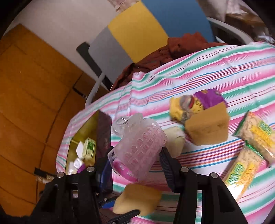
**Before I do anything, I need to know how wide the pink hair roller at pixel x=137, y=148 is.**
4.1cm.

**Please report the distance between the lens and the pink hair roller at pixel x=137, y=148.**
10.0cm.

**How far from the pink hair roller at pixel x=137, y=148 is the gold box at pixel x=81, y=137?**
45.9cm.

